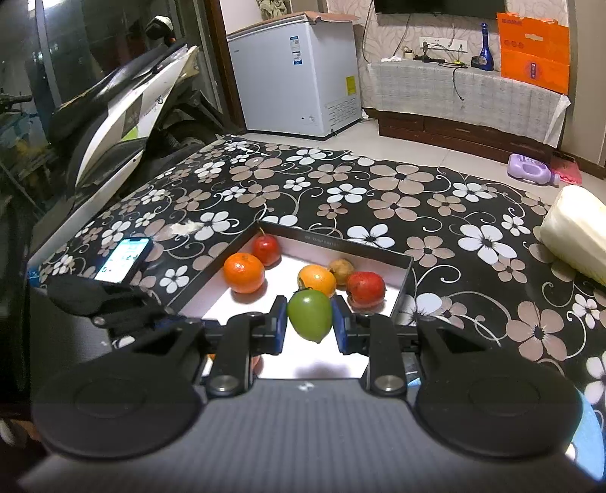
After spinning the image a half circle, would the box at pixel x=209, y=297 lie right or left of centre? Right.
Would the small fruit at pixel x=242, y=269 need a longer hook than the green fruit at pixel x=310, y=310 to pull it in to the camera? Yes.
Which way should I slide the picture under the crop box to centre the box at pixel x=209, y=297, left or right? Right.
